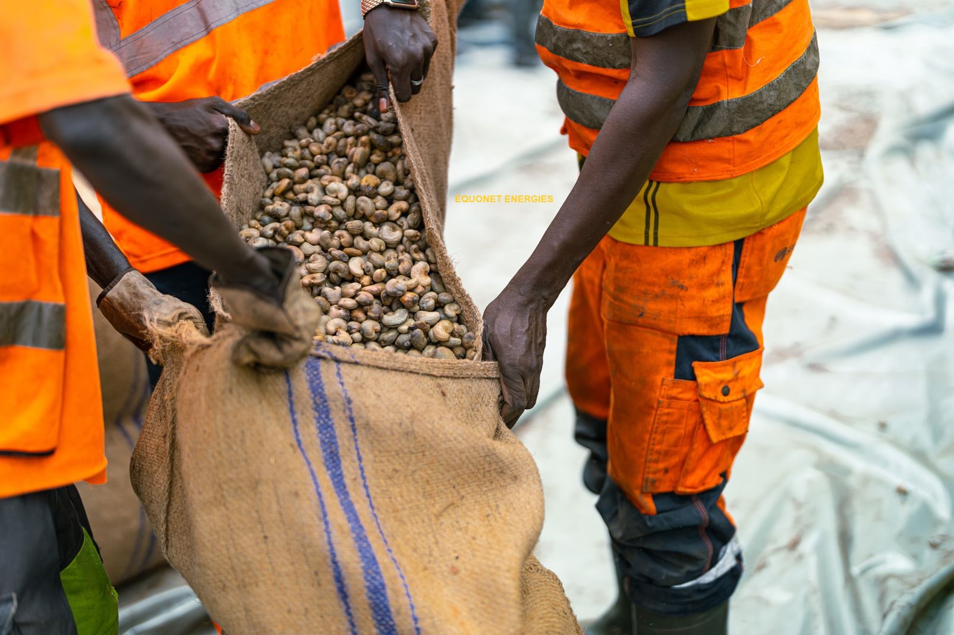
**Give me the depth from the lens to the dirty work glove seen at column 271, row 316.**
approximately 1.78 m

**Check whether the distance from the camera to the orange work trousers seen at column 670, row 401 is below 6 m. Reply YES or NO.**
YES

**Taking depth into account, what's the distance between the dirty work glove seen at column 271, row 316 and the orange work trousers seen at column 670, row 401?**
approximately 0.90 m

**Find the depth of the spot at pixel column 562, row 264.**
approximately 2.23 m

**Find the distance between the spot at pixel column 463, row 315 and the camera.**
approximately 2.18 m

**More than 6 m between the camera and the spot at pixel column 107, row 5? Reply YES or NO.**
NO

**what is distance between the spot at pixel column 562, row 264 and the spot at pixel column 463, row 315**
approximately 0.19 m

